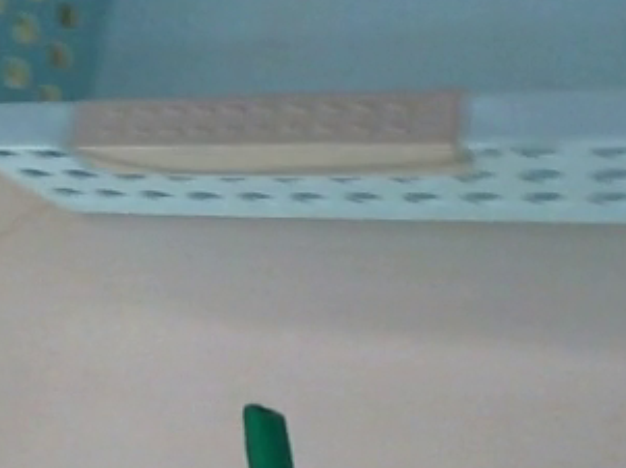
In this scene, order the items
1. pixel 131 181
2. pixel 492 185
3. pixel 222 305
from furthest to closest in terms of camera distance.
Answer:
pixel 222 305 > pixel 131 181 > pixel 492 185

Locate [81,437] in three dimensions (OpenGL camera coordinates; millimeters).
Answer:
(-67, -59, -232)

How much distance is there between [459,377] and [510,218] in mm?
43

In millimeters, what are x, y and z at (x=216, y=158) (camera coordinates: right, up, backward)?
(-19, 15, -158)

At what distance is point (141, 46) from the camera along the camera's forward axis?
0.271 meters

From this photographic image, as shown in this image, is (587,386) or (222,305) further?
(222,305)

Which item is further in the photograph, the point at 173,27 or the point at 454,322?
the point at 173,27

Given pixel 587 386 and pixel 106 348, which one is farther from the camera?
pixel 106 348

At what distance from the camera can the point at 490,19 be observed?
237mm

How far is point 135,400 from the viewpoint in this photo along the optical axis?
232 millimetres

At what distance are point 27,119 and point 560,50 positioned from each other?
0.143 meters

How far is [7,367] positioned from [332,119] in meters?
0.154

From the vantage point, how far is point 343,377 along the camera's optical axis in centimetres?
21.7

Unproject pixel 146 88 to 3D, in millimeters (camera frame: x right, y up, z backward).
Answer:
(-54, 47, -265)

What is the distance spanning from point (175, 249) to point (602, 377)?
0.409ft

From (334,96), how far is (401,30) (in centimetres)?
10.4

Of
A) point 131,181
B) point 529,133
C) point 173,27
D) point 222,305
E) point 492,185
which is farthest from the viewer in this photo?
point 173,27

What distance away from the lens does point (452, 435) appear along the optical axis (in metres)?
0.203

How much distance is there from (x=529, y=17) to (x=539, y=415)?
4.39 inches

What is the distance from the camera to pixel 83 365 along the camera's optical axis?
0.789 feet

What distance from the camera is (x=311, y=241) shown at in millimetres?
232

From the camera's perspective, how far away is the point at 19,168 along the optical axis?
0.214m

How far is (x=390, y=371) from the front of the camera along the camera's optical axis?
0.213 m
